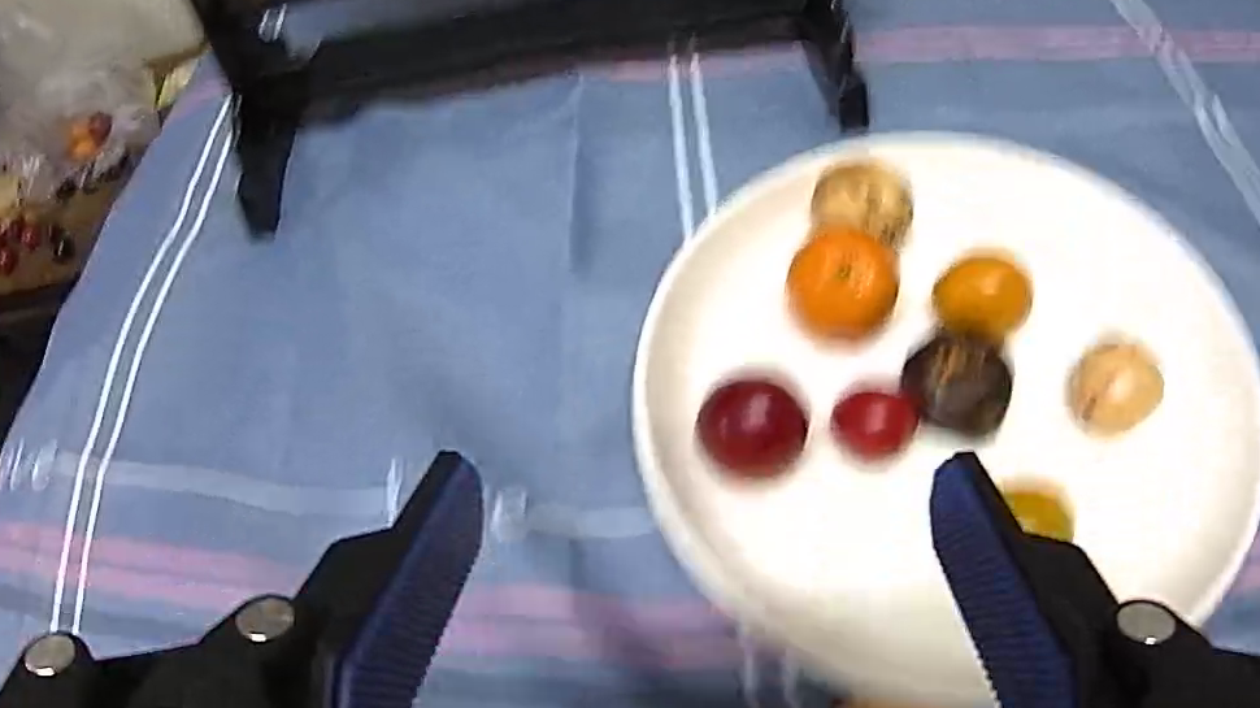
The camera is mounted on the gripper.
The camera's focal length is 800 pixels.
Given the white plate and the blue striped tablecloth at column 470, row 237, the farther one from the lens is the blue striped tablecloth.
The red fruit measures 4 centimeters across.
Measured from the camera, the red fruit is 27 centimeters away.
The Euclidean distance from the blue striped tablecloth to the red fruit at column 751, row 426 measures 18 centimeters.
